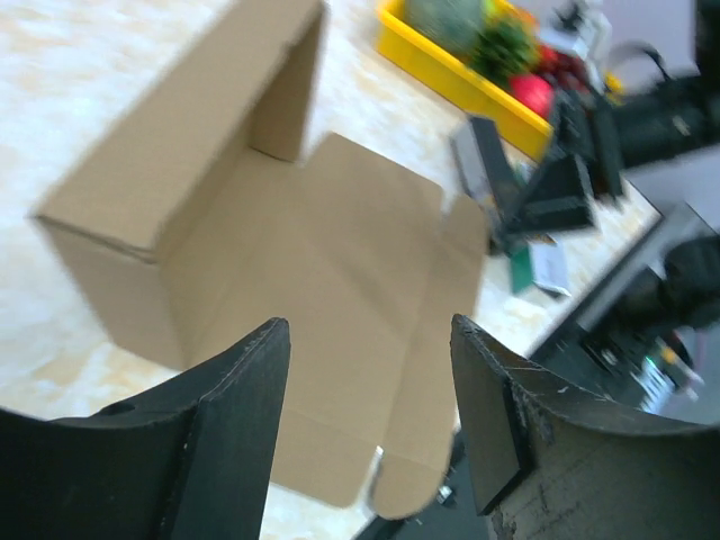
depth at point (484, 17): 61 cm
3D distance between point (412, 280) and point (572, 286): 23 cm
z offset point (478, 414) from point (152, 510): 5 cm
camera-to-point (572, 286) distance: 56 cm
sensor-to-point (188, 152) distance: 23 cm
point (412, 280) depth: 48 cm
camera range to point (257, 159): 48 cm
